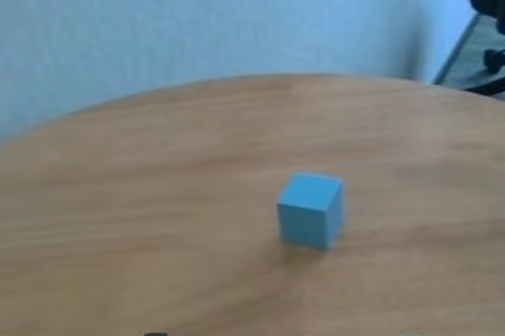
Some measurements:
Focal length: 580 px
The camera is 229 mm above the tabletop.
